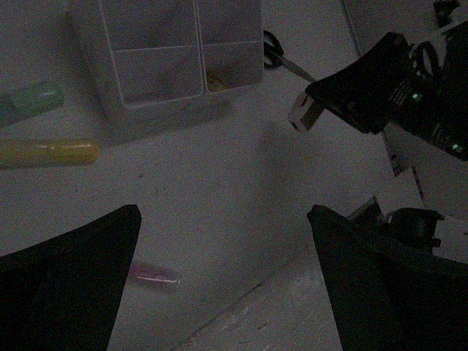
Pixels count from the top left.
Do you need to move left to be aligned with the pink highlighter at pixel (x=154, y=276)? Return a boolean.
True
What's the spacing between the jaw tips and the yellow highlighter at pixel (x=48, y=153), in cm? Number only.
22.7
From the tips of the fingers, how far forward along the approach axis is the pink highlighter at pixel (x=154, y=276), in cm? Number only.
4.0
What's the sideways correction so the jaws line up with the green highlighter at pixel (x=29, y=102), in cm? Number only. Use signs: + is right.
-19.5
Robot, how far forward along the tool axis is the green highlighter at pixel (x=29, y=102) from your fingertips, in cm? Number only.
15.2
